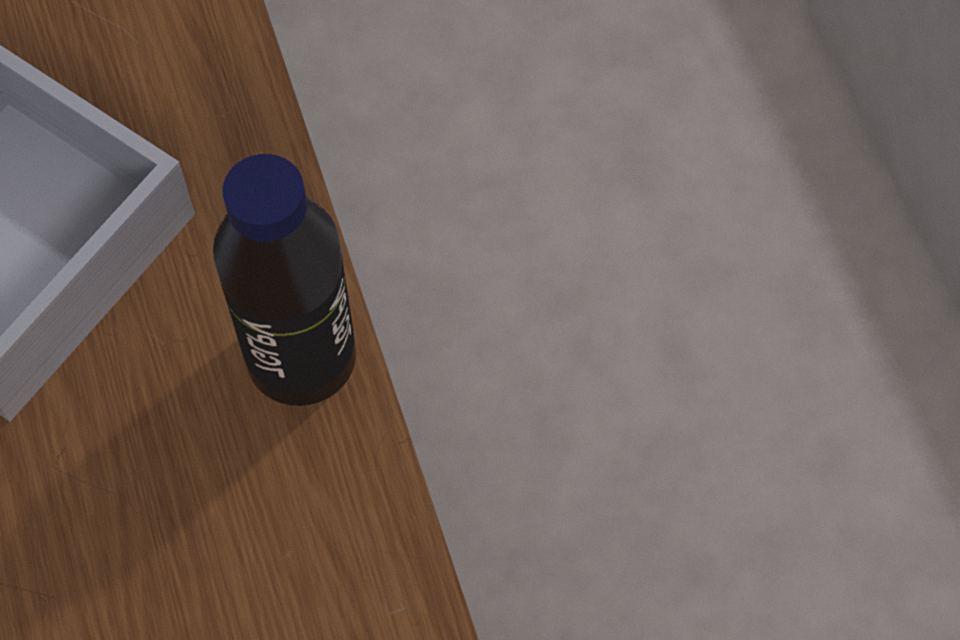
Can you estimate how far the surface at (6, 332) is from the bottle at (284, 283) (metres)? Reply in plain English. The bottle at (284, 283) and the surface at (6, 332) are 0.14 meters apart.
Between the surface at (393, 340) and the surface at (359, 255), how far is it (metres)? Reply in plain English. A straight line from the surface at (359, 255) to the surface at (393, 340) would be 0.10 meters long.
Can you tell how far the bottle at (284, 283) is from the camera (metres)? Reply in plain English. The camera is separated from the bottle at (284, 283) by 0.64 meters.
